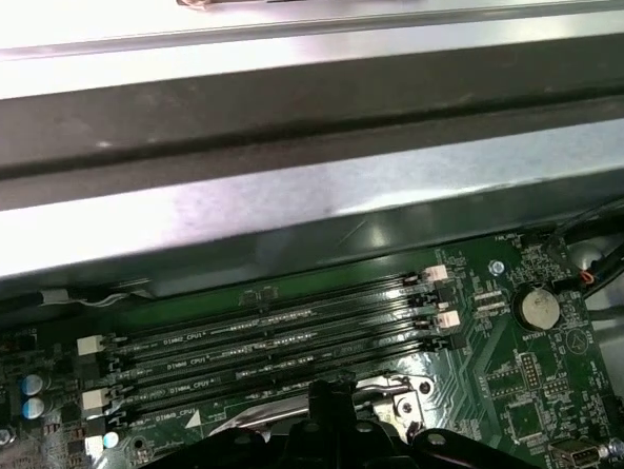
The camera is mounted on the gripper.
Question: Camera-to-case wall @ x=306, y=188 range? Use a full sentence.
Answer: The depth of the case wall @ x=306, y=188 is 0.046m.

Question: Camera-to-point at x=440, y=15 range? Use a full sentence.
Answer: The depth of the point at x=440, y=15 is 0.262m.

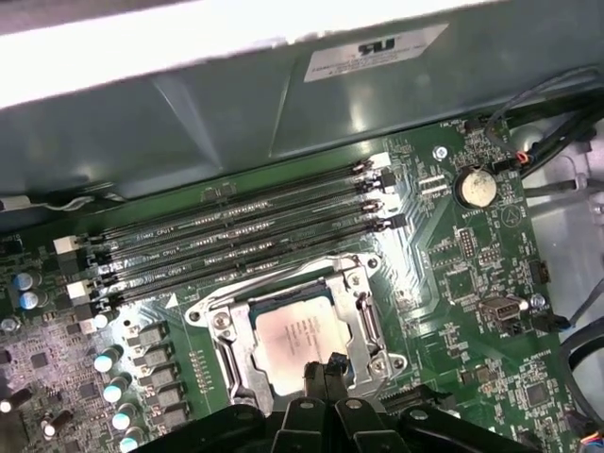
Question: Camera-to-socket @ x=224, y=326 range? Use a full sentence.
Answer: The depth of the socket @ x=224, y=326 is 0.183m.

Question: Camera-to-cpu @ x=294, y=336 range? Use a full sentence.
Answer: The depth of the cpu @ x=294, y=336 is 0.185m.

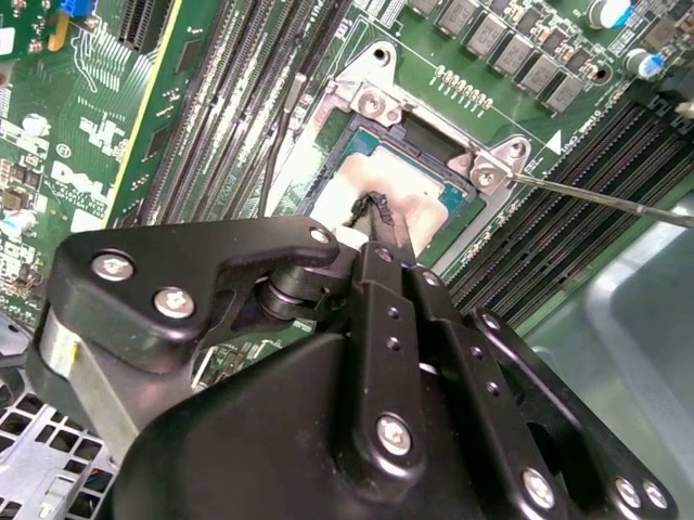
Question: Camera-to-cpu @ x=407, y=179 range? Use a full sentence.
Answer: The depth of the cpu @ x=407, y=179 is 0.150m.

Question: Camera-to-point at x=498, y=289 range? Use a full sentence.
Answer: The depth of the point at x=498, y=289 is 0.178m.

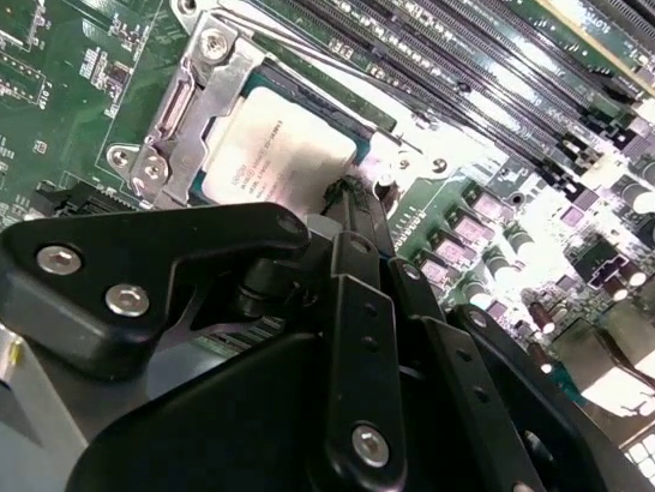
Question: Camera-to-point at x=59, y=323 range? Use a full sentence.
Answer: The depth of the point at x=59, y=323 is 0.068m.

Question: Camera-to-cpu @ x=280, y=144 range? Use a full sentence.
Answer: The depth of the cpu @ x=280, y=144 is 0.153m.

